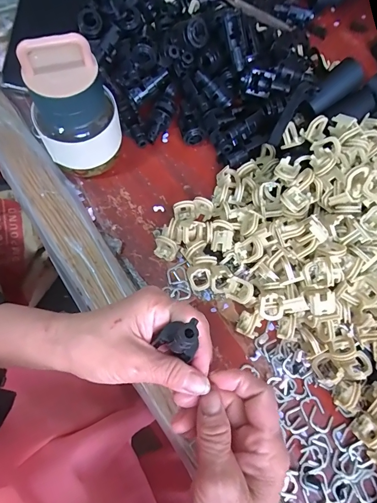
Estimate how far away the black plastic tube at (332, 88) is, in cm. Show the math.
Edges: (303, 115), (361, 66)
Physical size ≈ 7.8 cm
Size in the image = √((361 − 303)² + (115 − 66)²) = 76 px
Focal length ≈ 330 px
Depth = focal length × physical size ÷ size in the image = 330 × 7.8 ÷ 76 = 33.9 cm
